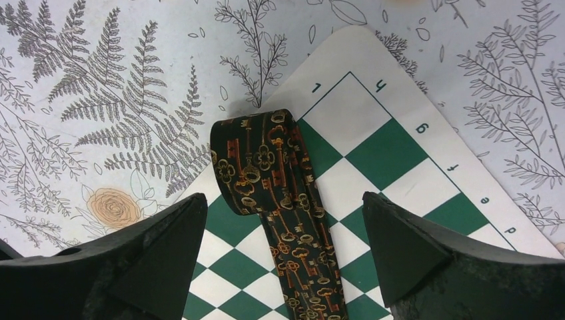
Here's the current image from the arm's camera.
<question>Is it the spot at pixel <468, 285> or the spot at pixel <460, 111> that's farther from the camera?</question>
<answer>The spot at pixel <460, 111></answer>
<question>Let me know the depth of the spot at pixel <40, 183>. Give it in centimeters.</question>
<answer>Approx. 20.8 centimetres</answer>
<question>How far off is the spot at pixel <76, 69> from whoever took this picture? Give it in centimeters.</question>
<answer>Approx. 16.6 centimetres</answer>
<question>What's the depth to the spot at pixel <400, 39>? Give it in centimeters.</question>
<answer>Approx. 14.9 centimetres</answer>
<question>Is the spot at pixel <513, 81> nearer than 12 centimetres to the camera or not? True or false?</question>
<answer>False</answer>
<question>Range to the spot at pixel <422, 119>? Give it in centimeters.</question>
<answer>Approx. 16.7 centimetres</answer>
